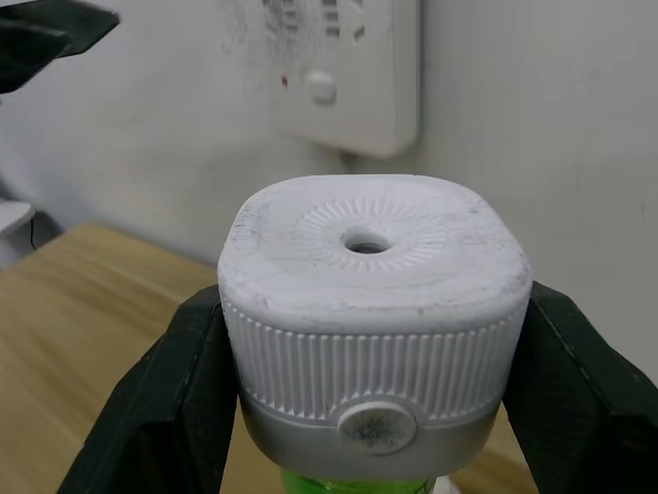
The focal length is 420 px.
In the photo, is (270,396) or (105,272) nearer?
(270,396)

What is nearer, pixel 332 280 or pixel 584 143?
pixel 332 280

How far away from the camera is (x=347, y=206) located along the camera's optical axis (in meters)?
0.095

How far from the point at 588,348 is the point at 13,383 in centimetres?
46.2

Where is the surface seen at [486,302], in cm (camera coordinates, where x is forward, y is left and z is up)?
(6.4, -2.4, -0.8)

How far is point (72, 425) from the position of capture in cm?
32.7

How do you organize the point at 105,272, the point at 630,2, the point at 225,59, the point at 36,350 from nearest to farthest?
the point at 630,2 < the point at 225,59 < the point at 36,350 < the point at 105,272

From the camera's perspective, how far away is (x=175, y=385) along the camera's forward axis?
62 millimetres

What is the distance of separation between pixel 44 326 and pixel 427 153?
0.423 metres

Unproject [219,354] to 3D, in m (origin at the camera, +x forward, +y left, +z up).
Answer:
(0.076, 0.020, -0.020)

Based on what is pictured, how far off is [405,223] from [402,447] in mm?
43

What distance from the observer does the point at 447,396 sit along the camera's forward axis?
69 mm

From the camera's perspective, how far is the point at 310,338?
63mm

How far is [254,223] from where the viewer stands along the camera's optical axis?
0.086 m

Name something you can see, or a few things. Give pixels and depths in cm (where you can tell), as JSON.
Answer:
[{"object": "green liquid bottle", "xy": [360, 490]}, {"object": "mosquito repellent heater", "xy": [371, 309], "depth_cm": 6.1}]

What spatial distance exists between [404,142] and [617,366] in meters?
0.159

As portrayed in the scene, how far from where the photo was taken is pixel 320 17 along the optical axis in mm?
184

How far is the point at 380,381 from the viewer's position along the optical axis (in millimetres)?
66
